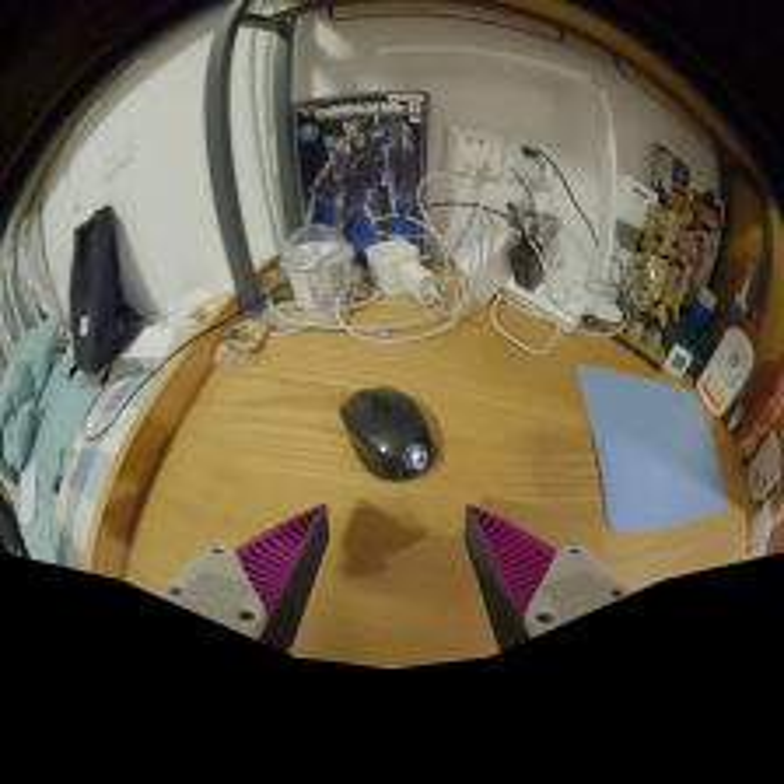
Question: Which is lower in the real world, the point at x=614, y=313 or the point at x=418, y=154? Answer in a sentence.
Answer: The point at x=614, y=313 is lower.

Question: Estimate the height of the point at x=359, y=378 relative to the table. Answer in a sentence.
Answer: Its height is 0.000 meters.

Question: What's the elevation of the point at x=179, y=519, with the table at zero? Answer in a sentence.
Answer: Its height is 0.000 meters.

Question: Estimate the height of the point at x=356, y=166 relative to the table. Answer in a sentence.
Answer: Its height is 0.182 meters.

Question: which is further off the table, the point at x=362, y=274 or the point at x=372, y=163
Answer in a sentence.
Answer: It's the point at x=372, y=163.

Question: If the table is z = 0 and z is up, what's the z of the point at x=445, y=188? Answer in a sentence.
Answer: It's 0.135 meters up.

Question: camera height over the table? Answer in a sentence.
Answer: It's 0.232 meters up.

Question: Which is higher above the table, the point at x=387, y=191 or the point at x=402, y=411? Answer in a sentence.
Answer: It's the point at x=387, y=191.

